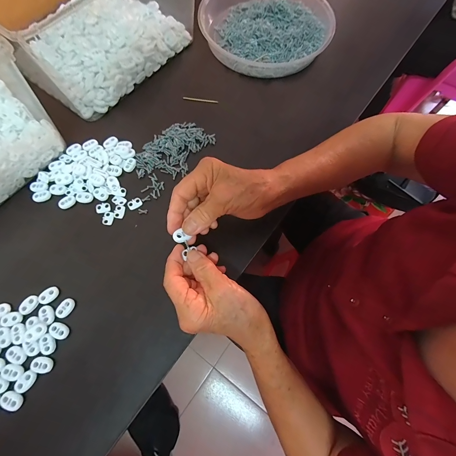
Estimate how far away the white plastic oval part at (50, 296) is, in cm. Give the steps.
Endpoints: (39, 302), (58, 289)
Physical span ≈ 2.8 cm
Span in the image = sqrt((58 - 39)^2 + (302 - 289)^2) = 23 px
Focal length ≈ 240 px
Depth = focal length * physical span / span in the image = 240 * 2.8 / 23 = 29.2 cm
